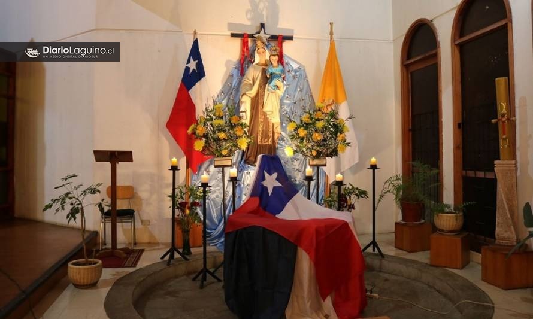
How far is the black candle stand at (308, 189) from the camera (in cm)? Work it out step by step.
Edge pixels: (310, 176), (307, 199)
Real span ≈ 25.5 cm
Span in the image = √((310 - 307)² + (199 - 176)²) = 23 px
Focal length ≈ 420 px
Distance = focal length × real span / span in the image = 420 × 25.5 / 23 = 465.7 cm
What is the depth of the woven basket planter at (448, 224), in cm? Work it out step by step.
Edge pixels: (433, 222), (463, 222)
Real span ≈ 32.0 cm
Span in the image = 463 - 433 = 30 px
Distance = focal length × real span / span in the image = 420 × 32.0 / 30 = 448.0 cm
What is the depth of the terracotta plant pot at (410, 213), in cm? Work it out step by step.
Edge pixels: (400, 209), (424, 209)
Real span ≈ 29.5 cm
Span in the image = 424 - 400 = 24 px
Distance = focal length × real span / span in the image = 420 × 29.5 / 24 = 516.2 cm
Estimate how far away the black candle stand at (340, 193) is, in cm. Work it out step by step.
Edge pixels: (339, 180), (340, 210)
Real span ≈ 32.9 cm
Span in the image = √((340 - 339)² + (210 - 180)²) = 30 px
Distance = focal length × real span / span in the image = 420 × 32.9 / 30 = 460.6 cm
